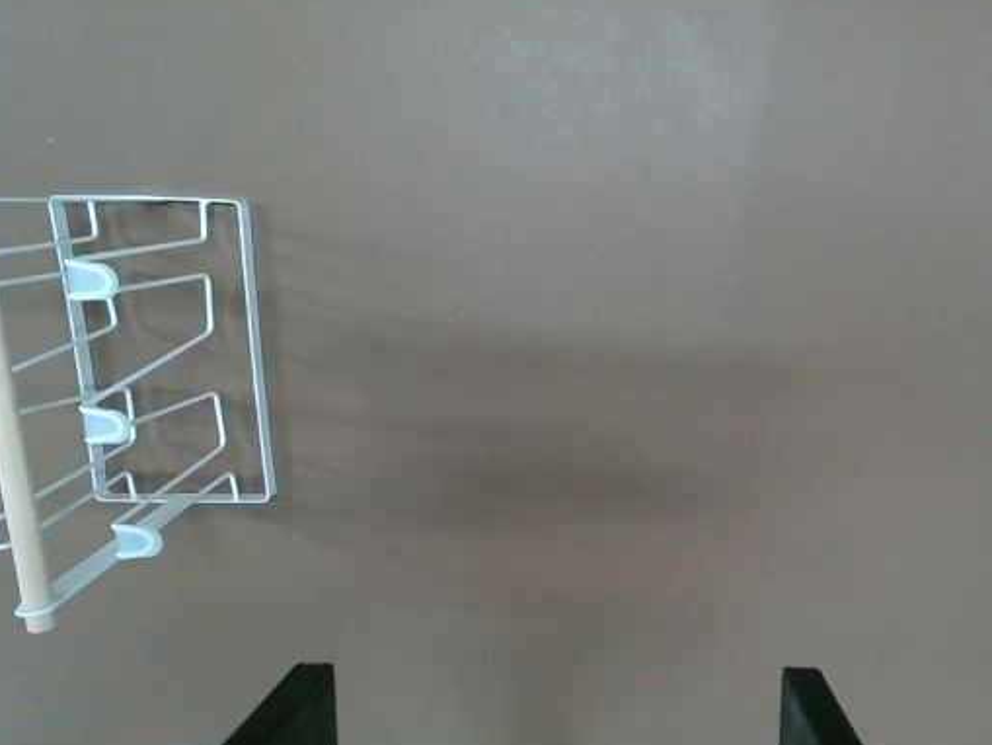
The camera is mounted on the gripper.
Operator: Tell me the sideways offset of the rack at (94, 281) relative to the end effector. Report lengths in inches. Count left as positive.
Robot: 10.2
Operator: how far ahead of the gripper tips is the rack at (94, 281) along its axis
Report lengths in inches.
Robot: 9.3
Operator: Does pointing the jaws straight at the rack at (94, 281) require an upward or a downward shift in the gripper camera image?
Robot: up
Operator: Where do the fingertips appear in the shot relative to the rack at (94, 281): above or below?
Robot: below
